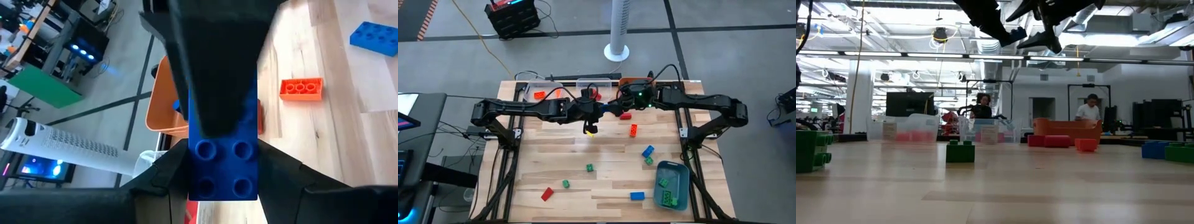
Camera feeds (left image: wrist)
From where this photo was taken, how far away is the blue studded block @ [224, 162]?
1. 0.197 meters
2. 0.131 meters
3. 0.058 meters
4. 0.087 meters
4.

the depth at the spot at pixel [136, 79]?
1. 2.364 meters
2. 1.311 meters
1.

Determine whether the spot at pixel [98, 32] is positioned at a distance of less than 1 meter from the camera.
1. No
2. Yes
1.

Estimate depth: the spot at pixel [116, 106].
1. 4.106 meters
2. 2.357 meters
2.

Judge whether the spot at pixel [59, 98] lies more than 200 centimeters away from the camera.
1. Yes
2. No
1.

